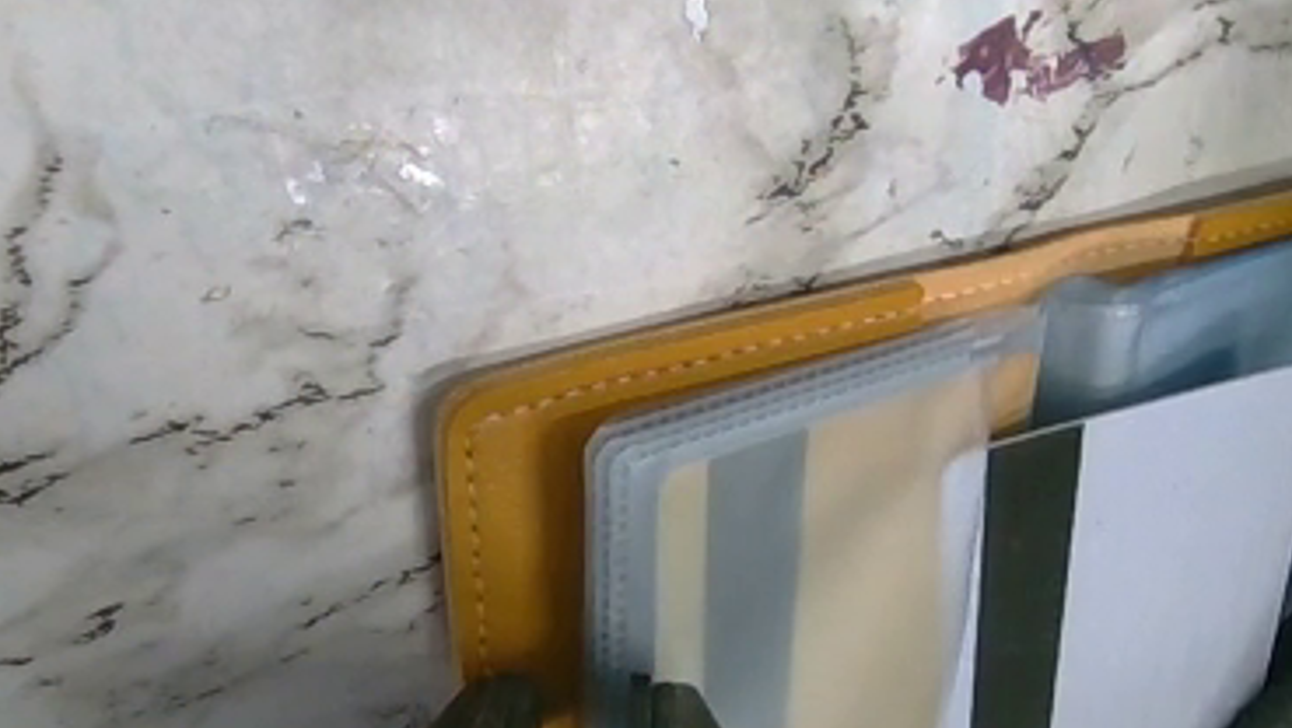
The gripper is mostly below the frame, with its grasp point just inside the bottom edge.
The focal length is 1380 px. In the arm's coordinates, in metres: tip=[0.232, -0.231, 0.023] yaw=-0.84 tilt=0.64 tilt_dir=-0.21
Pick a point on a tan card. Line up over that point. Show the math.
Tan card: pixel (863, 610)
Where the gripper would land: (574, 702)
Gap right in the picture ≈ 0.038 m
Gap up in the picture ≈ 0.001 m
Picture right, in the arm's axes = (cos(yaw), sin(yaw)) = (cos(-0.84), sin(-0.84)) = (0.667, -0.745)
Picture up, in the arm's axes = (-sin(yaw), cos(yaw)) = (0.745, 0.667)
Move = gap right × picture right + gap up × picture up = 0.038 × (0.667, -0.745) + 0.001 × (0.745, 0.667) = (0.026, -0.028) m
New position = tip + move = (0.232, -0.231) + (0.026, -0.028) = (0.258, -0.259) m
Distance to move = √(0.026² + (-0.028)²) = 0.038 m
Already lined up (within 0.02 m)? 0.038 ≥ 0.02, so no
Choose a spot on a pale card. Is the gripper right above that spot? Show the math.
Pale card: pixel (1160, 579)
Where the gripper would land: (574, 702)
Gap right in the picture ≈ 0.083 m
Gap up in the picture ≈ -0.006 m (measured parallel to the ground, though from here the point appears above the landing spot)
Picture right, in the arm's axes = (cos(yaw), sin(yaw)) = (cos(-0.84), sin(-0.84)) = (0.667, -0.745)
Picture up, in the arm's axes = (-sin(yaw), cos(yaw)) = (0.745, 0.667)
Move = gap right × picture right + gap up × picture up = 0.083 × (0.667, -0.745) + (-0.006) × (0.745, 0.667) = (0.051, -0.066) m
New position = tip + move = (0.232, -0.231) + (0.051, -0.066) = (0.283, -0.297) m
Distance to move = √(0.051² + (-0.066)²) = 0.083 m
Lined up (within 0.02 m)? 0.083 ≥ 0.02, so no
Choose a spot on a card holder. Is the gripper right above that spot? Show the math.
Card holder: pixel (509, 481)
Where the gripper would land: (574, 702)
Gap right in the picture ≈ -0.005 m
Gap up in the picture ≈ 0.026 m
Picture right, in the arm's axes = (cos(yaw), sin(yaw)) = (cos(-0.84), sin(-0.84)) = (0.667, -0.745)
Picture up, in the arm's axes = (-sin(yaw), cos(yaw)) = (0.745, 0.667)
Move = gap right × picture right + gap up × picture up = -0.005 × (0.667, -0.745) + 0.026 × (0.745, 0.667) = (0.016, 0.021) m
New position = tip + move = (0.232, -0.231) + (0.016, 0.021) = (0.248, -0.210) m
Distance to move = √(0.016² + 0.021²) = 0.026 m
Lined up (within 0.02 m)? 0.026 ≥ 0.02, so no
